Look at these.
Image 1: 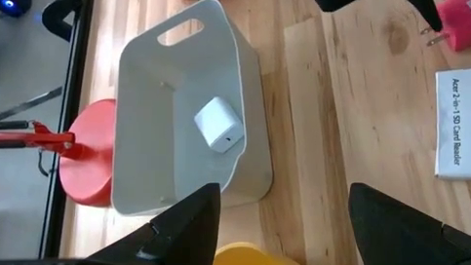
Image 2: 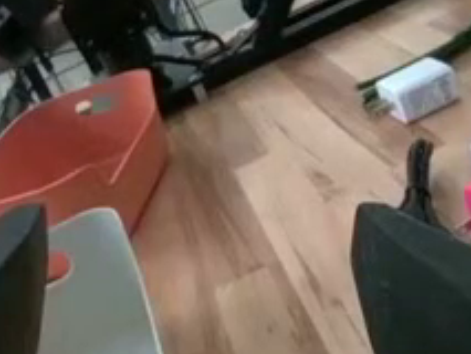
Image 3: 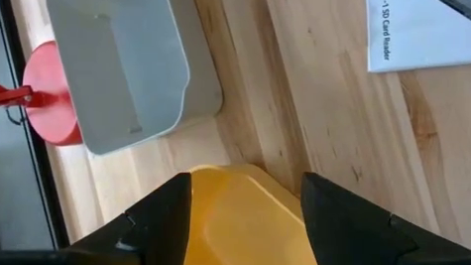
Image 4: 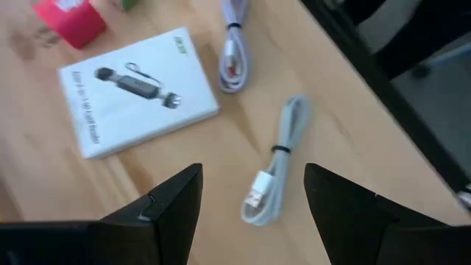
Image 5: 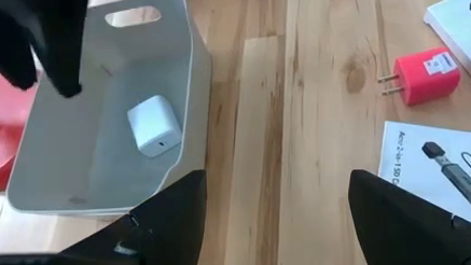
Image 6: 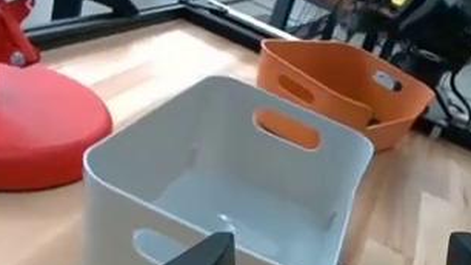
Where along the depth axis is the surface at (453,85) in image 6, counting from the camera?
around 70.5 centimetres

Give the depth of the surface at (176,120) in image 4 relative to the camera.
around 20.1 centimetres

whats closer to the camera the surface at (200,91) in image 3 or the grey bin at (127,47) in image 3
the surface at (200,91) in image 3

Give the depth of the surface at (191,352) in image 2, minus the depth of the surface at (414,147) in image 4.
19.0 centimetres

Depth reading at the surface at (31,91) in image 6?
around 40.6 centimetres

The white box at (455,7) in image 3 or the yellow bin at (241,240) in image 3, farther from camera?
the yellow bin

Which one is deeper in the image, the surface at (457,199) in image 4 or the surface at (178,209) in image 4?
the surface at (457,199) in image 4

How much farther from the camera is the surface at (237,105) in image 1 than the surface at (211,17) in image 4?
12.1 centimetres

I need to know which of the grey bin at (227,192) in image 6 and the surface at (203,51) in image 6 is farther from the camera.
the surface at (203,51) in image 6

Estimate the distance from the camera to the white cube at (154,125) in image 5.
around 32.9 centimetres

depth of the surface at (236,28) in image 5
around 38.3 centimetres

